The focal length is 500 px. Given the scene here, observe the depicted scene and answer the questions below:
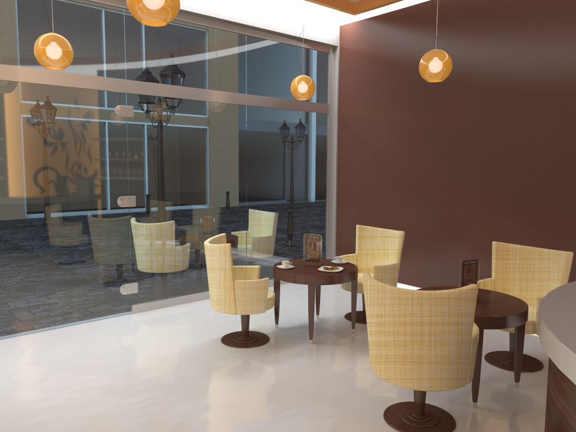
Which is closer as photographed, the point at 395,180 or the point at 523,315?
the point at 523,315

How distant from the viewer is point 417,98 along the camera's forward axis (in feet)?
21.4

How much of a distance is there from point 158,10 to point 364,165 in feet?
16.3

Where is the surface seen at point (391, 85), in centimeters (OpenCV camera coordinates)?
(142, -179, 682)

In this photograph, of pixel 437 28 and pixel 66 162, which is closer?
pixel 66 162

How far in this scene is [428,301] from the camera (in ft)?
9.61

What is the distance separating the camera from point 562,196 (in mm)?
5075

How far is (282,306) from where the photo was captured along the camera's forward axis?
608 centimetres

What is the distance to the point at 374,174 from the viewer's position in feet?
23.5

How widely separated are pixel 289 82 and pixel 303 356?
404cm

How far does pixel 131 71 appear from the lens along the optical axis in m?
5.52

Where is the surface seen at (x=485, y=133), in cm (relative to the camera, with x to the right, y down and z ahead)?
(229, -96, 579)

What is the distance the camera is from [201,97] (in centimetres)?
611

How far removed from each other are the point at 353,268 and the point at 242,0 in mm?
3697

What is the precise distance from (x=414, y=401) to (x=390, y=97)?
14.9 ft

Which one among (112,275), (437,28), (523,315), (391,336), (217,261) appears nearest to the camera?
(391,336)

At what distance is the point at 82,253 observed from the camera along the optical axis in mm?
5328

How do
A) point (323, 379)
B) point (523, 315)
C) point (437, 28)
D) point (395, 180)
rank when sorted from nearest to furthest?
point (523, 315)
point (323, 379)
point (437, 28)
point (395, 180)

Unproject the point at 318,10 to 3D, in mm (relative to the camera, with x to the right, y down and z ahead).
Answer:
(423, -2881, 7009)

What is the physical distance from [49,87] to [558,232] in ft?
17.6

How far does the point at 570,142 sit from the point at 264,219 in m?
3.78

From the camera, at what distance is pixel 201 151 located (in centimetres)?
618
